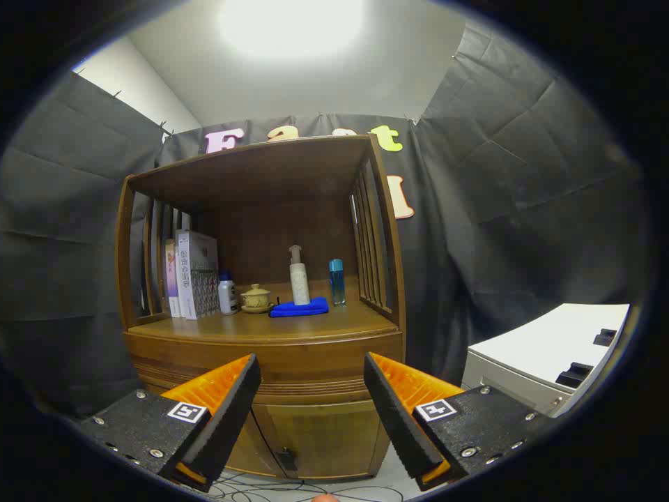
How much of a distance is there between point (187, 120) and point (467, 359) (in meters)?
2.71

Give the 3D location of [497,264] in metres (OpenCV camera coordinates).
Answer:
(0.717, 0.057, 0.805)

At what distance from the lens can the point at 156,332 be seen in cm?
30.7

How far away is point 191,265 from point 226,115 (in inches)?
85.25

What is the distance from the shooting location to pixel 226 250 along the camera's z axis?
67.0cm

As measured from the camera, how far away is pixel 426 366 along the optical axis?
1.13 meters

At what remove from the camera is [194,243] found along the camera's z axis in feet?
1.63

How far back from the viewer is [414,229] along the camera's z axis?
124.0 centimetres

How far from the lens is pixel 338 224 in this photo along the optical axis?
2.321 feet

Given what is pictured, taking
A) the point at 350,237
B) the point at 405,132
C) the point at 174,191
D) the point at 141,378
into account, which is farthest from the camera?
the point at 405,132

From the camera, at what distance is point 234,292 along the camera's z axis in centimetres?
56.0

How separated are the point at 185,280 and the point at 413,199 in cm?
124.8

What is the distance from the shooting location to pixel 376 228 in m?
0.45

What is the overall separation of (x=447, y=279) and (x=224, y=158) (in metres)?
1.18

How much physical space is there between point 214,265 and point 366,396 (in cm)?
55.6

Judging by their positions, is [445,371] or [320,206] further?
[445,371]

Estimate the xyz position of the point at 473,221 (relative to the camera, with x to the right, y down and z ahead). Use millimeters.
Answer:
(670, -167, 941)

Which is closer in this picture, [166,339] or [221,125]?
[166,339]

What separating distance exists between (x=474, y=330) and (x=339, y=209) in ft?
2.92

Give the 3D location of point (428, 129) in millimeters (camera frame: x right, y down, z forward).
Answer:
(632, -904, 1192)

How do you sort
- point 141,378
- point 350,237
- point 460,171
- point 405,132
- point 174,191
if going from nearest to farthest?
point 141,378 < point 174,191 < point 350,237 < point 460,171 < point 405,132

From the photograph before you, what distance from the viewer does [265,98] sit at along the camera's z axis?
5.513ft

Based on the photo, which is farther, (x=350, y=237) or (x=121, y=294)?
(x=350, y=237)
